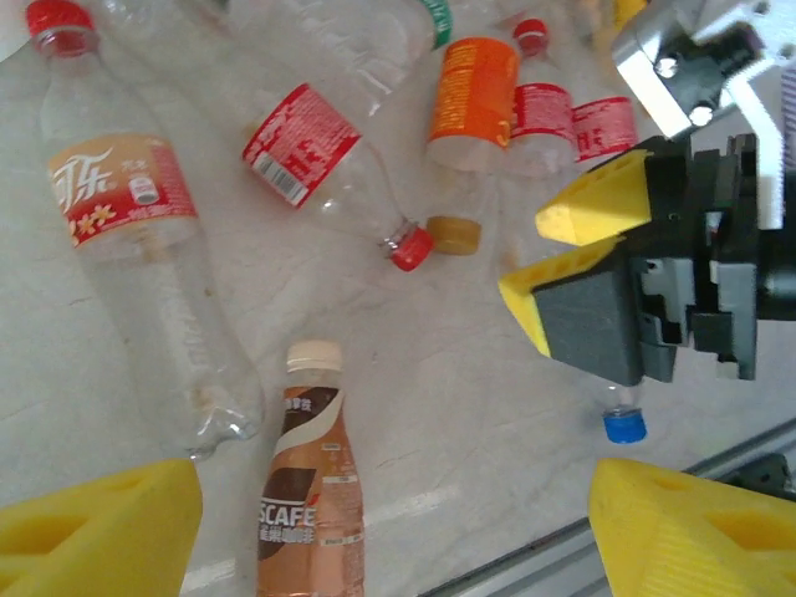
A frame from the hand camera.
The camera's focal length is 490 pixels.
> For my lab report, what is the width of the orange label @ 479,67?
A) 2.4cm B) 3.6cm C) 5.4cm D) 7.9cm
C) 5.4cm
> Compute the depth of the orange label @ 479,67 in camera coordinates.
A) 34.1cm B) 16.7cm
A) 34.1cm
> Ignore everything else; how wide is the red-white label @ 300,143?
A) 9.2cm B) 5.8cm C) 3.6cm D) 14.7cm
B) 5.8cm
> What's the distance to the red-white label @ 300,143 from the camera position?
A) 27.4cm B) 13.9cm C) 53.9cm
A) 27.4cm
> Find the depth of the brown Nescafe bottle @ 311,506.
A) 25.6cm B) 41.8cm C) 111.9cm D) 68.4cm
A) 25.6cm
